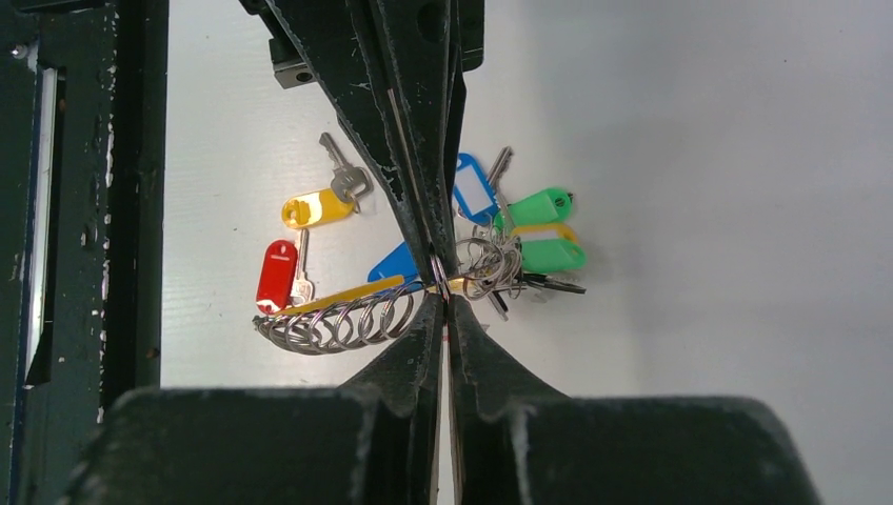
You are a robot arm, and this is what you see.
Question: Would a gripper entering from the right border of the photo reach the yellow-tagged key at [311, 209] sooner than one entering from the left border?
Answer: no

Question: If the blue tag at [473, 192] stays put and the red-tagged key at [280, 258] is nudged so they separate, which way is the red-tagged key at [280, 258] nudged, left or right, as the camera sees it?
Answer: left

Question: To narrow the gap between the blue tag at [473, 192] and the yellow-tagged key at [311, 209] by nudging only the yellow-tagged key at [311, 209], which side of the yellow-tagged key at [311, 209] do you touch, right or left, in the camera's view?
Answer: left

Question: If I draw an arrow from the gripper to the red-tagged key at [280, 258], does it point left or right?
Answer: left

